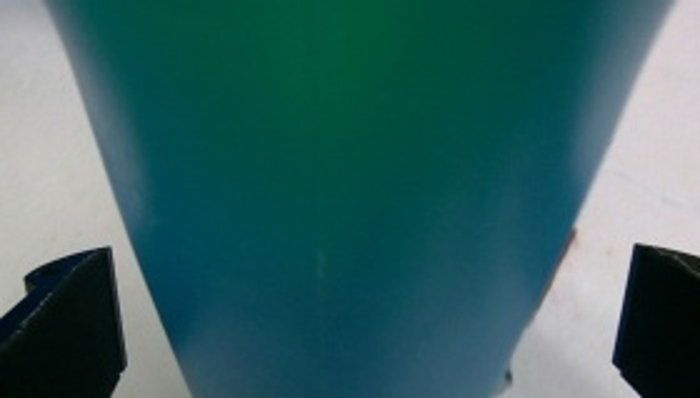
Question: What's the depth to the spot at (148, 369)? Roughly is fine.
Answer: 0.16 m

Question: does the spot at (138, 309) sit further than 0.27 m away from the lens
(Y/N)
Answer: N

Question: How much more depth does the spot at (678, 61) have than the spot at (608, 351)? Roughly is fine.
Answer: 0.10 m

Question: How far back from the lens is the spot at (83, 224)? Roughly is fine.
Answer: 0.20 m

